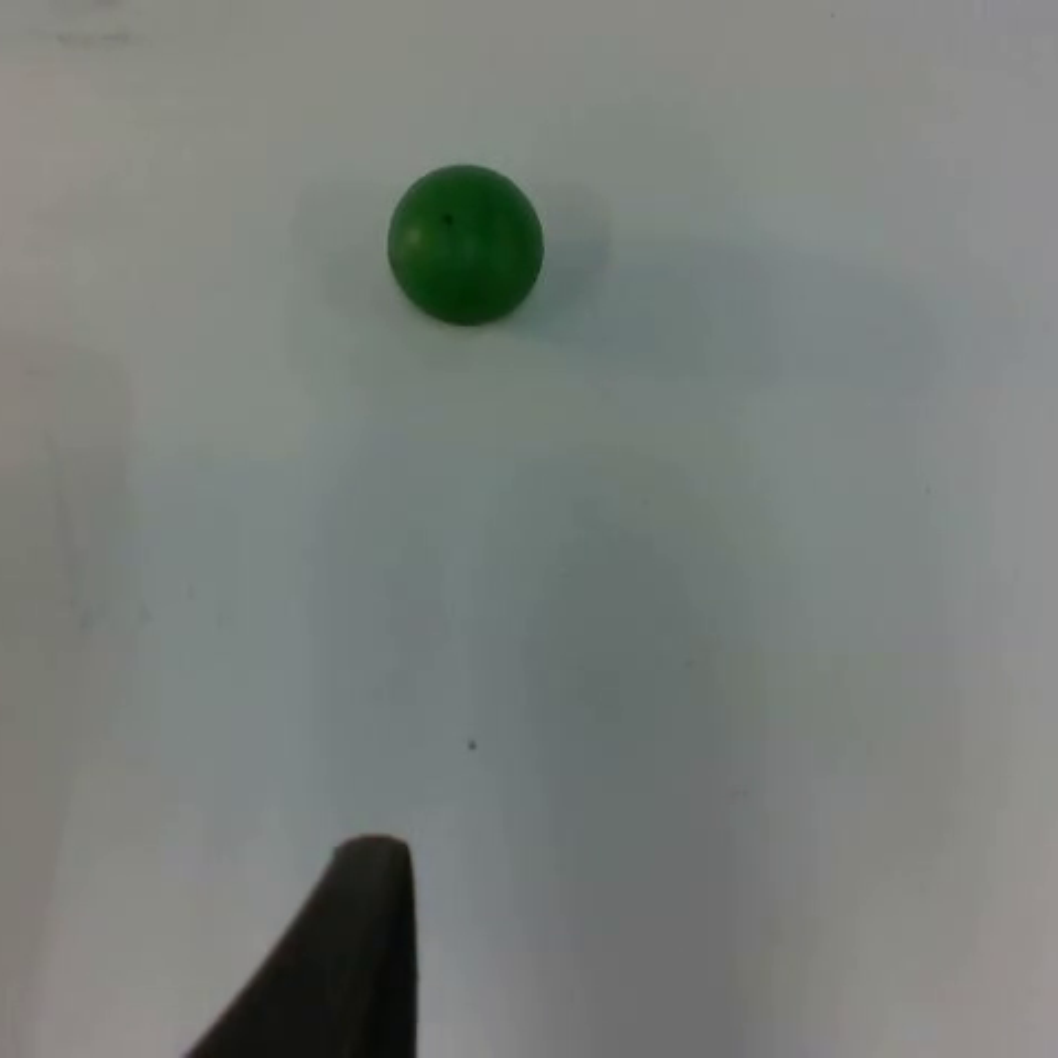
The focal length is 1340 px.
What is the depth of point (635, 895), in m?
0.352
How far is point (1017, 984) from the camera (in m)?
0.346
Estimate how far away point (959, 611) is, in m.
0.374
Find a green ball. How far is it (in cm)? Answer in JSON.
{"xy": [466, 232], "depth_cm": 36.7}
